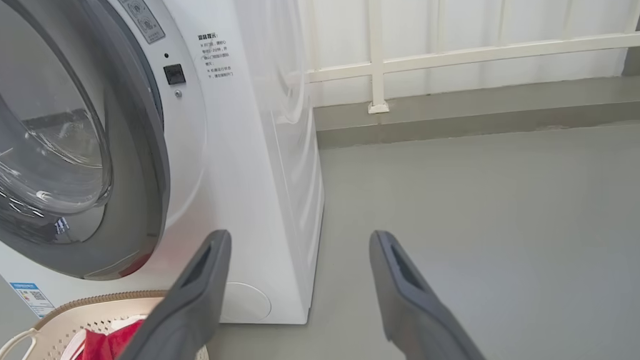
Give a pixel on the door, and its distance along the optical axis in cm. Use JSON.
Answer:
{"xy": [11, 106], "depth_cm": 42.7}

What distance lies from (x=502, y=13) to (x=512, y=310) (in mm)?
850

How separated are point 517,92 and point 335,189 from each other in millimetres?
693

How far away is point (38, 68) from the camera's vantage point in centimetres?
38.9

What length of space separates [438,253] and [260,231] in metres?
0.396

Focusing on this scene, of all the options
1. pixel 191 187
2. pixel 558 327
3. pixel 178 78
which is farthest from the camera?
pixel 558 327

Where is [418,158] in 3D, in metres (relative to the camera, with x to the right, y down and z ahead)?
(0.281, -0.059, 1.032)

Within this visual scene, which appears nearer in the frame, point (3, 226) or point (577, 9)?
point (3, 226)

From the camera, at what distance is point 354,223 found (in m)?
0.806

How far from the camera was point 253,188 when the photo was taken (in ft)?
1.425

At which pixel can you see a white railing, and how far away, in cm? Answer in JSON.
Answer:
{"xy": [474, 55], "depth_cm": 107.0}

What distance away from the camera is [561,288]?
59.6cm

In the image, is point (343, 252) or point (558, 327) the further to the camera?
point (343, 252)

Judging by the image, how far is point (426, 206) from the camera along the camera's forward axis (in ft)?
2.731

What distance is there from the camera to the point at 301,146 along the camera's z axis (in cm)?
59.2

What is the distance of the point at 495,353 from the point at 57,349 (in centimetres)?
67.1

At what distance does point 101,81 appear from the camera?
0.299 m

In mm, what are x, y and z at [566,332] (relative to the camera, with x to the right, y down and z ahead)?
(359, 223, 529)

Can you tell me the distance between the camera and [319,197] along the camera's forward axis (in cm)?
77.5
